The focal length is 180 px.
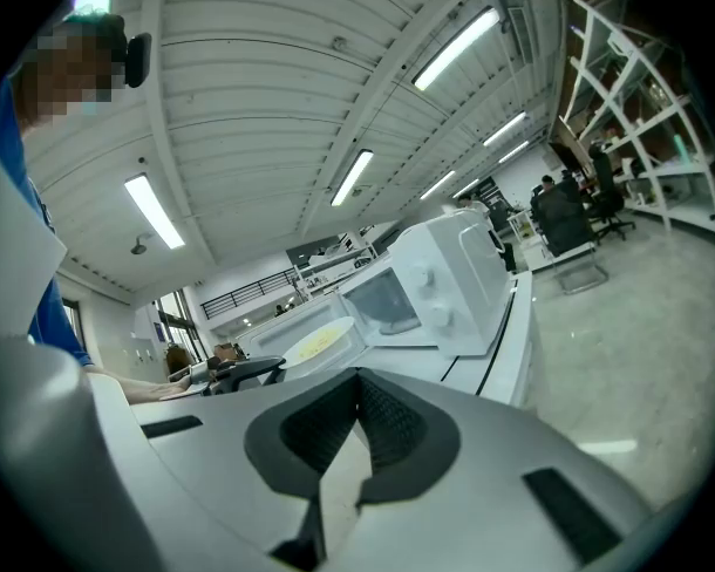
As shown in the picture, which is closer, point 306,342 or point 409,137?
point 306,342

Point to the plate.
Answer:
(315, 335)

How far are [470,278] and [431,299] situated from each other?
75 millimetres

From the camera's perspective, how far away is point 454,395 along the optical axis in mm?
68

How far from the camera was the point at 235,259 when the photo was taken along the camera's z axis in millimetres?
3096

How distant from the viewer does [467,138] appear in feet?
9.370

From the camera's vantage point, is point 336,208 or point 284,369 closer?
point 284,369

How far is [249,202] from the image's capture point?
2212 mm

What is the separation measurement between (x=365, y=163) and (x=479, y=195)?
3504 millimetres

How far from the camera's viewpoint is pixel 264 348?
47.2 cm

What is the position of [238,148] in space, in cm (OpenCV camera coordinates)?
(-125.5, -145.1, 136.7)

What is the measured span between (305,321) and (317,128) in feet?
7.524

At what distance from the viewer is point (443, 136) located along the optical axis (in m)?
2.472

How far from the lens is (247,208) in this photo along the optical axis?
2321 mm

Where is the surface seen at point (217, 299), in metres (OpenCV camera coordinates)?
(-3.238, 0.324, 3.473)

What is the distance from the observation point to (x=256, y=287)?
3784 millimetres

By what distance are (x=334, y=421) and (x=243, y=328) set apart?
4.443 m

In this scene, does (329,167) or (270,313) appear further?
(270,313)
